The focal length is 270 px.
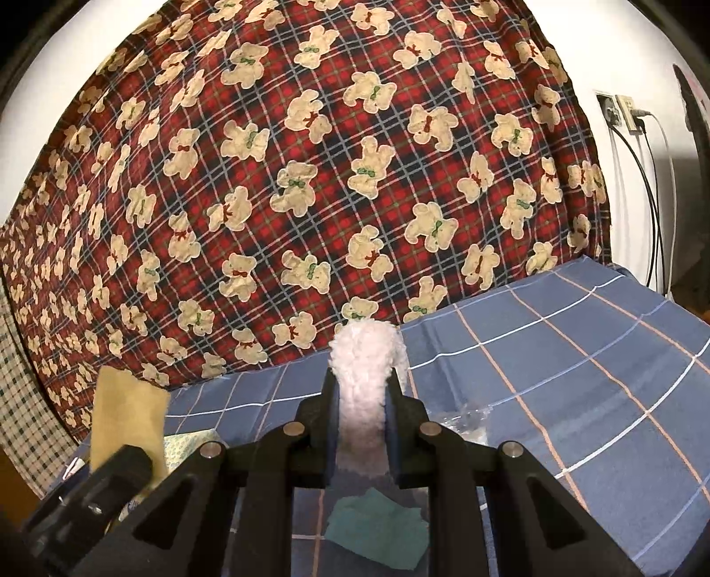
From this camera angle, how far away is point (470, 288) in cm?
38.2

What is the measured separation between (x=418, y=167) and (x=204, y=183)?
28.9 centimetres

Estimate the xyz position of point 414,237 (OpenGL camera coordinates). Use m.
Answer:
(0.076, 0.092, -0.355)

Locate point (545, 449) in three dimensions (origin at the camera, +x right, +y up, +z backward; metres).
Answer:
(0.133, -0.102, -0.139)

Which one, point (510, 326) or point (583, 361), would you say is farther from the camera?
point (510, 326)

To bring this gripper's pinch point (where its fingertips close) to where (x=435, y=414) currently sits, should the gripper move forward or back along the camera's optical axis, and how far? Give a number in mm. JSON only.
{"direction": "forward", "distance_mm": 92}

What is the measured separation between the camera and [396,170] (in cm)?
32.1

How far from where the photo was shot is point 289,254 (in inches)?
14.16

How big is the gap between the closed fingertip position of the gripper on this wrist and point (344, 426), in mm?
31

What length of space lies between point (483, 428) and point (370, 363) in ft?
0.469

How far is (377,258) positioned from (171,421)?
425 millimetres

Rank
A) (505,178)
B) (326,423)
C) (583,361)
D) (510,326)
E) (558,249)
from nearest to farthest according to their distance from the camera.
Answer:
1. (326,423)
2. (583,361)
3. (510,326)
4. (505,178)
5. (558,249)

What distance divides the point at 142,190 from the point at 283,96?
0.250 metres

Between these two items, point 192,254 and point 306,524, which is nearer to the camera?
point 306,524

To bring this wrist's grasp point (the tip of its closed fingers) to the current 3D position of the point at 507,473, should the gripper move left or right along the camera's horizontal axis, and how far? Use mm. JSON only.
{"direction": "right", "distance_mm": 39}

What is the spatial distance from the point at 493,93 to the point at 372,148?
8.31 inches

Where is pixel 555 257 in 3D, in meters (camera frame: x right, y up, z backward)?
(0.324, 0.079, -0.358)

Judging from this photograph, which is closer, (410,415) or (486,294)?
(410,415)

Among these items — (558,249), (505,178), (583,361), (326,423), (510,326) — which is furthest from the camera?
(558,249)

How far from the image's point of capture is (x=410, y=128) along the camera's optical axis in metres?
0.297

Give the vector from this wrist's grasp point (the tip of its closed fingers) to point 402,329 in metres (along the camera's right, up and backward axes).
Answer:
(0.061, 0.002, -0.249)

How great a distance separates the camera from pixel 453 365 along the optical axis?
10.62 inches

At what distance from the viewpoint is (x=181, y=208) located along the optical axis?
0.310m

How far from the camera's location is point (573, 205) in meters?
0.312

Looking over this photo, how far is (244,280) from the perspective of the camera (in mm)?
364

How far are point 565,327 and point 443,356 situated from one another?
0.487 feet

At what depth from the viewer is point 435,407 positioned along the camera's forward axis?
0.229m
